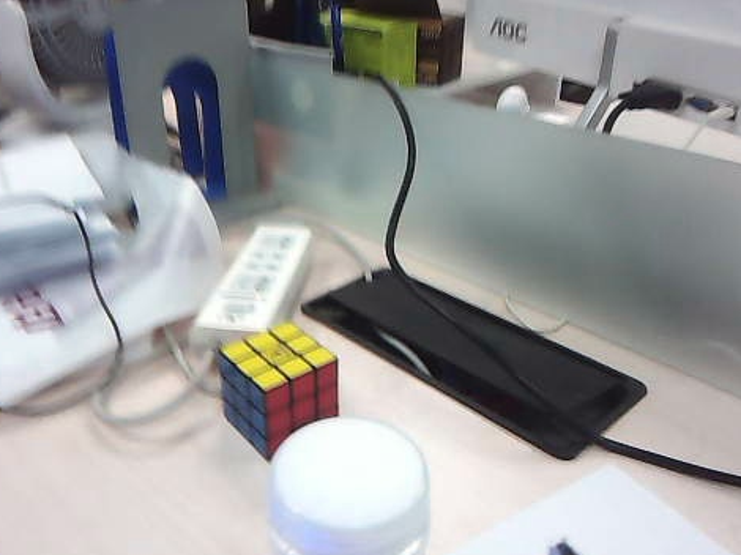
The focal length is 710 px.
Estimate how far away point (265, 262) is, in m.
0.62
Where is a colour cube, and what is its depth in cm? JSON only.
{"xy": [278, 374], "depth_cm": 44.6}
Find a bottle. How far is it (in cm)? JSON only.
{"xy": [349, 480], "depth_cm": 17.1}
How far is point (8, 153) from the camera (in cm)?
74.6
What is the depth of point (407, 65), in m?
0.96
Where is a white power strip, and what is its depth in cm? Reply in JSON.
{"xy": [254, 298], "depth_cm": 56.1}
